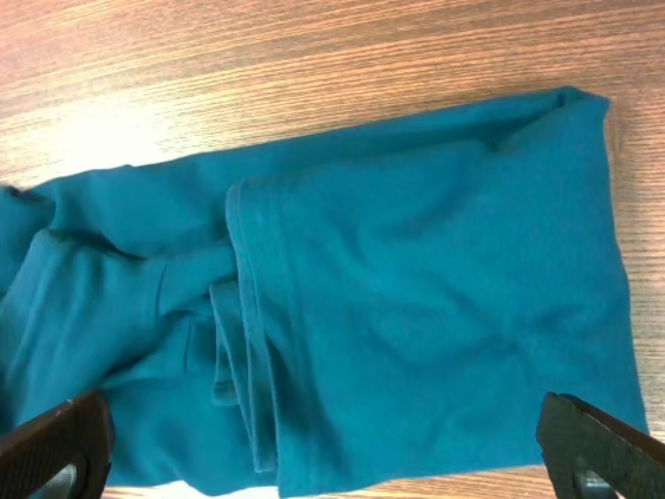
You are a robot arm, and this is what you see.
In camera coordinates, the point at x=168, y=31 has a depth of 11.6 inches.
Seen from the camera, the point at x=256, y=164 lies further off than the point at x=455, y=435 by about 1.8 inches.
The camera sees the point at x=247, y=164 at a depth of 10.8 inches.
